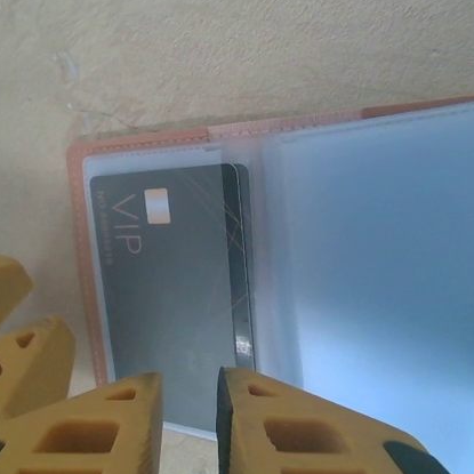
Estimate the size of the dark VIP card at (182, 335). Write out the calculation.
Physical span ~ 8.5 cm
Edges: (168, 170), (191, 426)
Span in pixels = sqrt((191 - 168)**2 + (426 - 170)**2) = 257 px
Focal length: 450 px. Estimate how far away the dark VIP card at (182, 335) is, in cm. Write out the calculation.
Depth = focal length * physical span / span in pixels = 450 * 8.5 / 257 = 14.9 cm
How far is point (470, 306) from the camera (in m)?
0.104
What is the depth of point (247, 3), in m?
0.126
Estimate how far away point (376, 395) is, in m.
0.118
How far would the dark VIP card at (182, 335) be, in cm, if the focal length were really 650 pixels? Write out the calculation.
Depth = focal length * physical span / span in pixels = 650 * 8.5 / 257 = 21.5 cm
